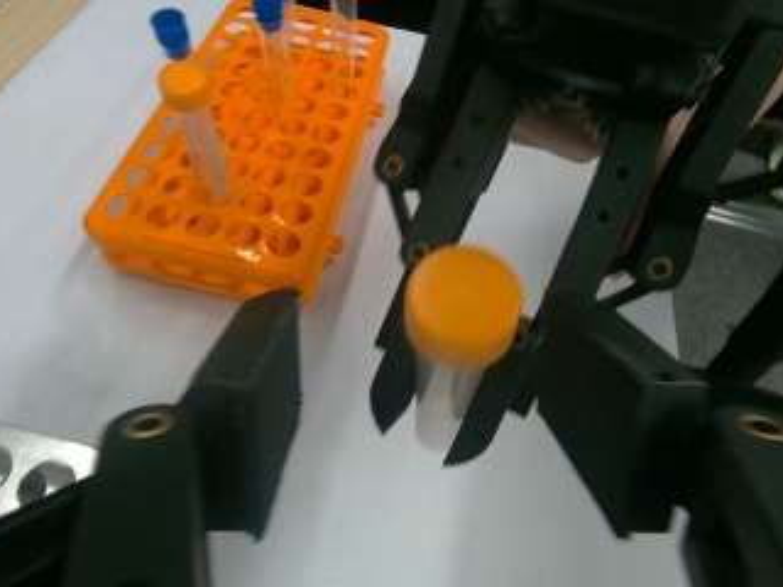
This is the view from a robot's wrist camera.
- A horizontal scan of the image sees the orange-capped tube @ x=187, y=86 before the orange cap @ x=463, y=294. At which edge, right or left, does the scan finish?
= right
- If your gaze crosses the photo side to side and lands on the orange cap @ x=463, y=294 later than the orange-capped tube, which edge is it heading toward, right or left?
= right
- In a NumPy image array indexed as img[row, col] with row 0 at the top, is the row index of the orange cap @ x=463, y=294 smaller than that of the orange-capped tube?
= no
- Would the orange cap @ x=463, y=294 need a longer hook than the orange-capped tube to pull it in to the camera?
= no
